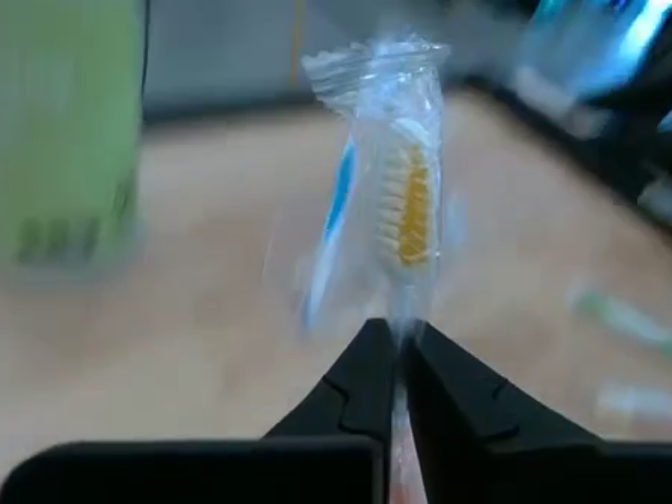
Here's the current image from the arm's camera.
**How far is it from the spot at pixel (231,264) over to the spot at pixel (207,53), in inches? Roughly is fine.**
90in

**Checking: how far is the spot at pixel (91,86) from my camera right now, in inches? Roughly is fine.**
9in

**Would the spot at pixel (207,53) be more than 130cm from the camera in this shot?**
yes

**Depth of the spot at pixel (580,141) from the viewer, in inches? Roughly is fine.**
26in

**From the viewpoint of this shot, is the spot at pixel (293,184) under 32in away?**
yes

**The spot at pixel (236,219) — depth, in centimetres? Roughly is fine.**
40cm

